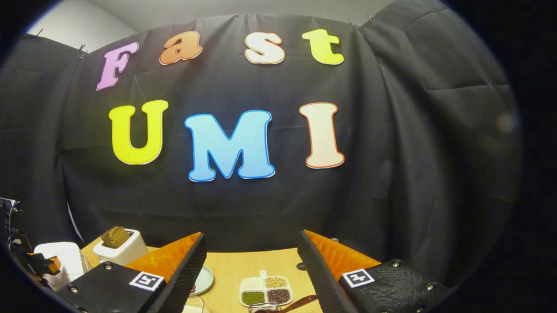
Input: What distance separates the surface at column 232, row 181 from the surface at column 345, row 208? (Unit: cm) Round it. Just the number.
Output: 52
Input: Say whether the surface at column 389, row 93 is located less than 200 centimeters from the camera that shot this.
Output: Yes
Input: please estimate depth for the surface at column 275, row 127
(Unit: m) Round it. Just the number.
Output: 0.73
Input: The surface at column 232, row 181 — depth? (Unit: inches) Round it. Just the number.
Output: 27
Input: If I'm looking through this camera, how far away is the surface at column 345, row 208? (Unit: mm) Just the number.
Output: 780
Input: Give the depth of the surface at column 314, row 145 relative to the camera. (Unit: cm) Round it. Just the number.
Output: 76
